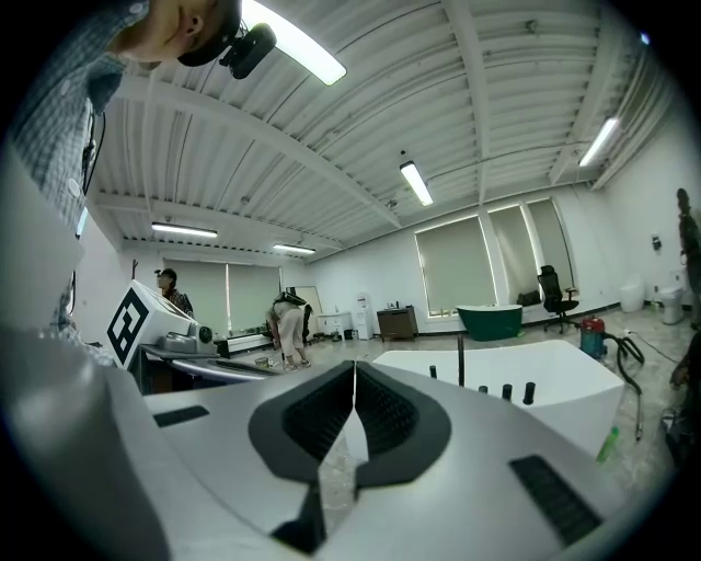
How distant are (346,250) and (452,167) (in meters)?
3.516

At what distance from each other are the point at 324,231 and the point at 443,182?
9.287 ft

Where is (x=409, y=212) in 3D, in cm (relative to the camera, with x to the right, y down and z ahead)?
(125.7, -151.2, 353.5)

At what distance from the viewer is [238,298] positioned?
4.127 m

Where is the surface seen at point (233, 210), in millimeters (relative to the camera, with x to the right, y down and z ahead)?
(-2128, -1179, 2405)

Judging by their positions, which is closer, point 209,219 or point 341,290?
point 209,219

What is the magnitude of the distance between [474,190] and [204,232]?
520.9 centimetres

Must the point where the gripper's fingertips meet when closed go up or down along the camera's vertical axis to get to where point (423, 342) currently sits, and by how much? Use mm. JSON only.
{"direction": "down", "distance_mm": 1346}

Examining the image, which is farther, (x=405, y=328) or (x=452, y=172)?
(x=405, y=328)

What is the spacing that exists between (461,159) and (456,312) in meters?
3.074

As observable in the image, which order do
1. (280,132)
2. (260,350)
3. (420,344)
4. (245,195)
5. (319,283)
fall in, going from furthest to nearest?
(319,283)
(260,350)
(420,344)
(245,195)
(280,132)

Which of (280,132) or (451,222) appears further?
(451,222)

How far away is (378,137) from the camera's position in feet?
5.160

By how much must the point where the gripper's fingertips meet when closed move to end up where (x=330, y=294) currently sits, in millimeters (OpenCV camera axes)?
(-780, 485, 5185)

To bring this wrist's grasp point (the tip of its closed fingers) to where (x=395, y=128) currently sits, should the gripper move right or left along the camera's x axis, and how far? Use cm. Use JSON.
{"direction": "right", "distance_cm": 47.7}

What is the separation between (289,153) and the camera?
4.770 feet

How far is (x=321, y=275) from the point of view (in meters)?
5.522

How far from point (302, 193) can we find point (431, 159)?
2025 mm

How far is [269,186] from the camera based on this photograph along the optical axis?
2.104 m

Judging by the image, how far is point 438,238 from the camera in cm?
360.9

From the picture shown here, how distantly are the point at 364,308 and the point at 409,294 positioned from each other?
125.6 cm

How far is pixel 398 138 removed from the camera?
1.598m

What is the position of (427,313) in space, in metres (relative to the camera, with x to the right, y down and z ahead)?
(1.744, 0.864, 3.679)

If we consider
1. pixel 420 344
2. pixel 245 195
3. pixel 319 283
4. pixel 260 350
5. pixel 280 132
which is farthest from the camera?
pixel 319 283

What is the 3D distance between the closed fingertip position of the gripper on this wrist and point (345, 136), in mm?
2177

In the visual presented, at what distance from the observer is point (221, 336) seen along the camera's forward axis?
139.63 inches

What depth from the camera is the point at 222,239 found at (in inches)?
130.49
